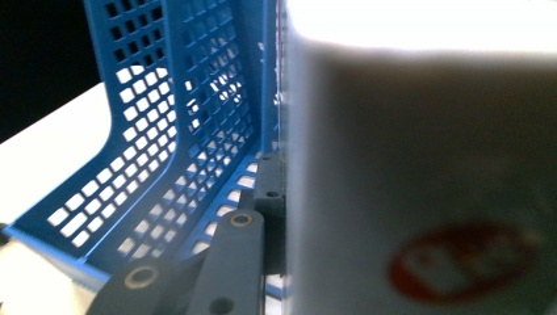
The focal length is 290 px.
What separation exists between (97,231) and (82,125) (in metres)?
0.29

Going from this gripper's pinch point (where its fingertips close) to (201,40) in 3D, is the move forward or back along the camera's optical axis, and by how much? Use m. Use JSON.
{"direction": "forward", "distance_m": 0.139}

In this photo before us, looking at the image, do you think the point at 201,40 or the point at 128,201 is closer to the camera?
the point at 201,40

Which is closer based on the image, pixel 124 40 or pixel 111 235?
pixel 111 235

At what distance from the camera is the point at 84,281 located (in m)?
0.23

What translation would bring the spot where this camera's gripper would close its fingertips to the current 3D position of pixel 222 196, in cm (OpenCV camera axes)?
(-7.2, 3.8, 21.6)

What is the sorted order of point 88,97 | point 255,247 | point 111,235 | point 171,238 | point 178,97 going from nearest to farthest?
1. point 255,247
2. point 111,235
3. point 178,97
4. point 171,238
5. point 88,97

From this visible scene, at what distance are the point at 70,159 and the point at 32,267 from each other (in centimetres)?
17.6

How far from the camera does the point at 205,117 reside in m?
0.29

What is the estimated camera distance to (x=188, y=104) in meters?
0.26

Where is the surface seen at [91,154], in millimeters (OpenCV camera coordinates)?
(-279, -4, 424)

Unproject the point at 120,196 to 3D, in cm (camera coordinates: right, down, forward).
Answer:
(-17.3, 4.3, 31.2)

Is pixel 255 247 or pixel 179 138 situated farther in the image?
pixel 179 138

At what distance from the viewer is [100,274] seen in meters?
0.18

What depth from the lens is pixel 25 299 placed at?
26.9 cm

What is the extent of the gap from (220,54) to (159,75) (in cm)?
8.7

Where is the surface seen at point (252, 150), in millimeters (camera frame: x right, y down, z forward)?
(-34, -9, 382)

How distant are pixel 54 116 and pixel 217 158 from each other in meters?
0.39

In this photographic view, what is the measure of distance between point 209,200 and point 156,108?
0.12 meters

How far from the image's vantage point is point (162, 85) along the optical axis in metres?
0.33

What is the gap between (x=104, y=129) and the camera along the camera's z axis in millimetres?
472

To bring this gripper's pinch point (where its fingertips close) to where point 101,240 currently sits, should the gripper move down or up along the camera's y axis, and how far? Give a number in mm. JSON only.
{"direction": "down", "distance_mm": 53}

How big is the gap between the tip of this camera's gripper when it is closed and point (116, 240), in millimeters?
171

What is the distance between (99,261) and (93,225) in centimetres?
11.2

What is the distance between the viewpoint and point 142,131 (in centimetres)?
31.5

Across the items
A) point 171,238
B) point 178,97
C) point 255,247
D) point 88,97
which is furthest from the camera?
point 88,97

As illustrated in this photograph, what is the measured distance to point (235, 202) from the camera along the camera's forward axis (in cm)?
32.0
